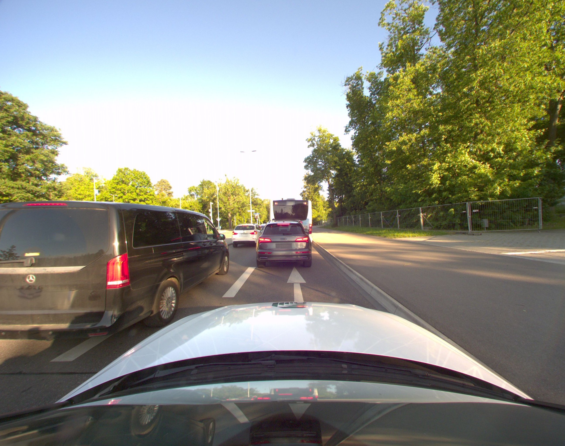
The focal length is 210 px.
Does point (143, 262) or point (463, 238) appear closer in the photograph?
point (143, 262)

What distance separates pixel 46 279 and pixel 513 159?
79.7 ft

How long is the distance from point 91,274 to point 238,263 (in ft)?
19.3

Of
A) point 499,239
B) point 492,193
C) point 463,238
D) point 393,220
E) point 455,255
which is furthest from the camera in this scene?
point 393,220

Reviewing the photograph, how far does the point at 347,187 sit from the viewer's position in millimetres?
39561

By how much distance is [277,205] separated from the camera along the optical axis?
12.5 metres

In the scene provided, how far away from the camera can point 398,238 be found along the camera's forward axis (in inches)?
538

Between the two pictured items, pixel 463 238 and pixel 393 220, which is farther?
pixel 393 220

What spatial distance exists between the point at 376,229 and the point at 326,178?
19.6 meters

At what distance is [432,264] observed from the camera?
5.89m

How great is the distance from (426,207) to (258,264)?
1611 centimetres

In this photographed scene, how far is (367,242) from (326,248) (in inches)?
117

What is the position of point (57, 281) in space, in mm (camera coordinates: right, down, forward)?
(-2390, 613, 2206)

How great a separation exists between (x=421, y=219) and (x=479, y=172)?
14.5ft

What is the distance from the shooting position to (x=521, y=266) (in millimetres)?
5190

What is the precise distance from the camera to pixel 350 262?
6833mm

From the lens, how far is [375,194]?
27.9m

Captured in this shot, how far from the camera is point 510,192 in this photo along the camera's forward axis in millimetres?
12875

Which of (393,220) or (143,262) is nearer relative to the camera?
(143,262)

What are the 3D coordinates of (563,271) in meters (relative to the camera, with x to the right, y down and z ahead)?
(5.99, 1.07, 4.57)

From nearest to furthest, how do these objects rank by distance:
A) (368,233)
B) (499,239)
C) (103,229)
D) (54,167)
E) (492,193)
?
(103,229) → (499,239) → (492,193) → (368,233) → (54,167)

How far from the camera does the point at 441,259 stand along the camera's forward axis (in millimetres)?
6469

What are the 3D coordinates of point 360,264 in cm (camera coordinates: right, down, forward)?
(231, 131, 662)
